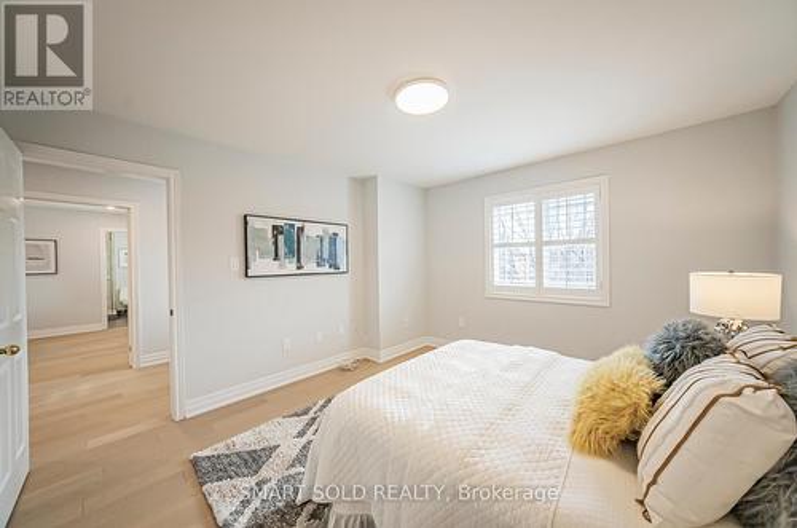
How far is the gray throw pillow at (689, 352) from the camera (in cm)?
119.5
